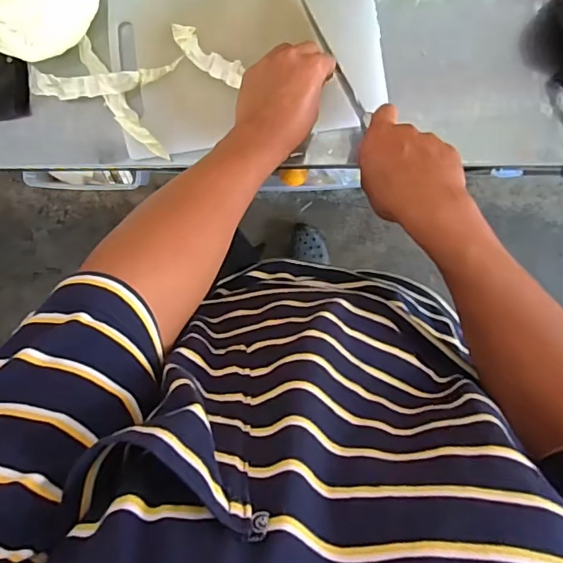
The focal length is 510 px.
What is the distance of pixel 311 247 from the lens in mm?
1332

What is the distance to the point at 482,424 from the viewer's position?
33.7cm

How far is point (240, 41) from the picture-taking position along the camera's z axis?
53.7 cm

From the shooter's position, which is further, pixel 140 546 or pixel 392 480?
pixel 392 480

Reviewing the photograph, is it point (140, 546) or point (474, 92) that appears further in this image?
point (474, 92)

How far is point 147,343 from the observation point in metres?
0.314

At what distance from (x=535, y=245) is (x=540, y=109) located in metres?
0.868

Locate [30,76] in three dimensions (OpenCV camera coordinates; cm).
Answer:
(-30.7, -24.9, 55.4)

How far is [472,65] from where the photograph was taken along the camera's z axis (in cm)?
54.9

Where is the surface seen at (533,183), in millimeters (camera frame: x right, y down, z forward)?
(612, -257, 1309)

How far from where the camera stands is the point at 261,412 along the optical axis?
307mm

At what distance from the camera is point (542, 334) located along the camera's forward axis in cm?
40.0

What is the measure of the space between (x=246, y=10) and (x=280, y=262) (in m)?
0.289

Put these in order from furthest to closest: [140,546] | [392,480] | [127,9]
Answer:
1. [127,9]
2. [392,480]
3. [140,546]

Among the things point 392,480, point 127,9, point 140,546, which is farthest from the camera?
point 127,9

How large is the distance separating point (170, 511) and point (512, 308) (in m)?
0.293

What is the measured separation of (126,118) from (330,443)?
43.0cm

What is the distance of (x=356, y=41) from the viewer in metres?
0.532

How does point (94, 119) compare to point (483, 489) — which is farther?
point (94, 119)

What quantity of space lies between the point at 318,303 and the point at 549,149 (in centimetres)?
32.4

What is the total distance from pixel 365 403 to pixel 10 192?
1320mm

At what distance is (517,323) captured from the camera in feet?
1.328

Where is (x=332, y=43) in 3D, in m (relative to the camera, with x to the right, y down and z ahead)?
(0.053, -0.261, 0.527)
